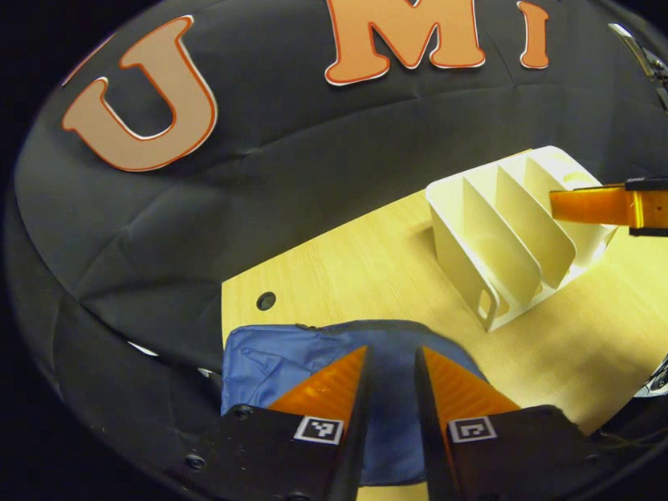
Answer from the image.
| the table seen at (355, 260) depth from viewpoint (centimeters) | 61.2 |
| 3D dist the blue schoolbag seen at (274, 357) to pixel (401, 287) (centimeters) | 29.8 |
| depth to the blue schoolbag seen at (274, 357) (centimeters) | 38.5 |
| viewer distance to pixel (534, 249) (centimeters) | 38.3 |
